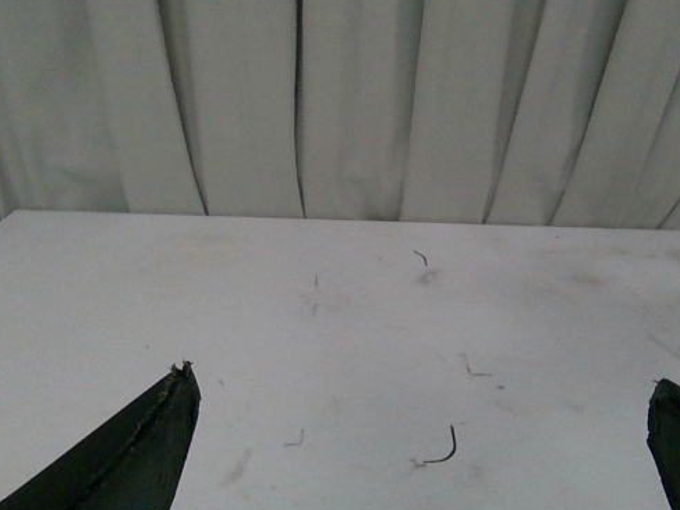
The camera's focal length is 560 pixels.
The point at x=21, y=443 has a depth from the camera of 16 inches.
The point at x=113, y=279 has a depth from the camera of 23 inches.
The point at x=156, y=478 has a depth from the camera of 3 inches.
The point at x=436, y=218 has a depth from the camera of 27 inches.
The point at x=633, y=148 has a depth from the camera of 24 inches.
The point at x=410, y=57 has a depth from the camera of 23 inches.
